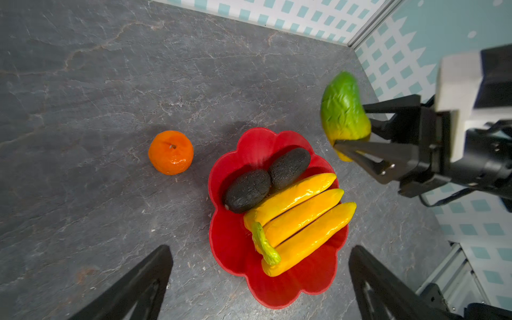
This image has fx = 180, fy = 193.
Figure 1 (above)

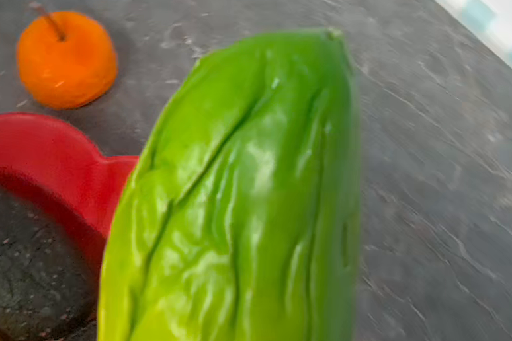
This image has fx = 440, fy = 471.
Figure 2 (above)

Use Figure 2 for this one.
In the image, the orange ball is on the left.
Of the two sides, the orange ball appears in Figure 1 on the left.
